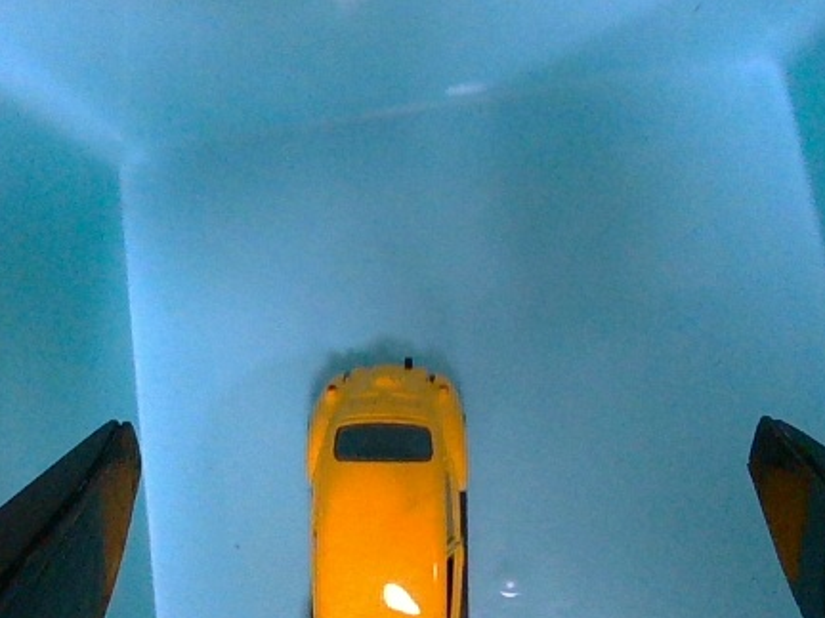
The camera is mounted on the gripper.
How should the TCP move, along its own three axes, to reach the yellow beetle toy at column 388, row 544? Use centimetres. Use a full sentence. The fingertips will meet the yellow beetle toy at column 388, row 544 after a gripper-frame move of 0.3 centimeters left, 8.7 centimeters down and 5.4 centimeters forward.
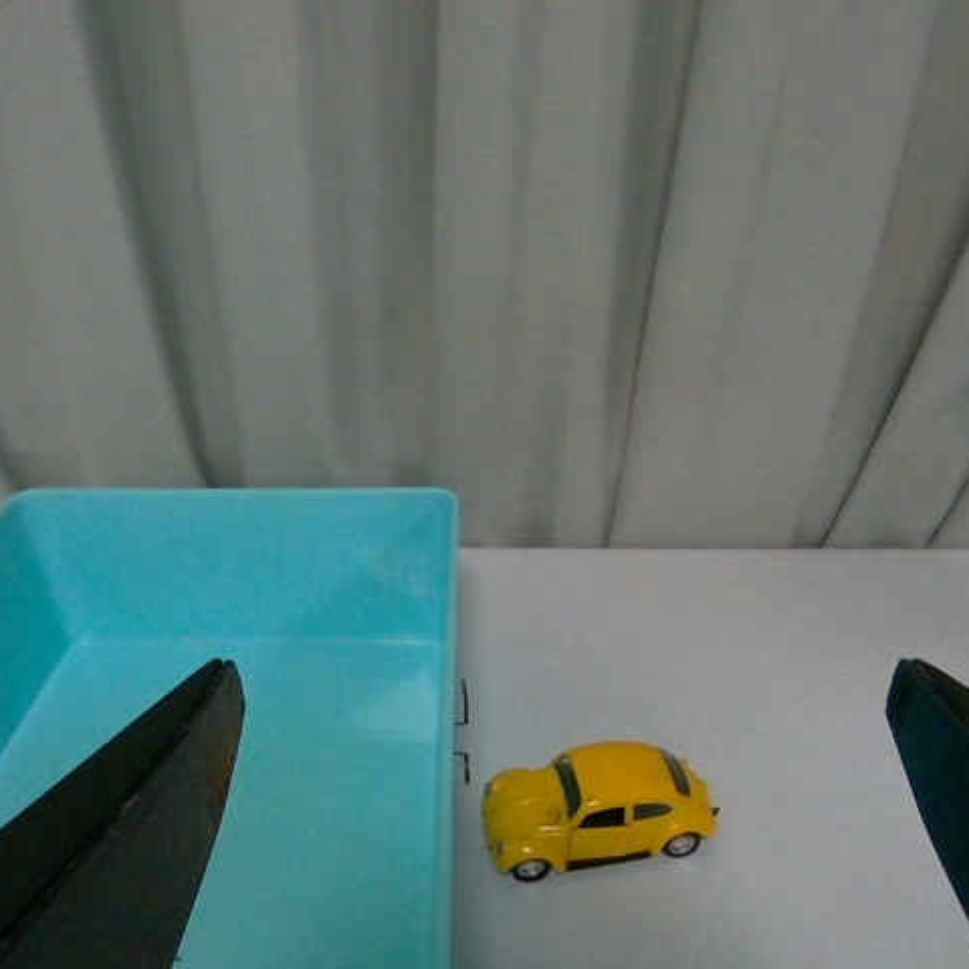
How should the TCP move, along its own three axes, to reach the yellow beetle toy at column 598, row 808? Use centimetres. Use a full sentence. The fingertips will meet the yellow beetle toy at column 598, row 808 after a gripper-frame move of 4.2 centimeters right, 21.8 centimeters down and 15.3 centimeters forward.
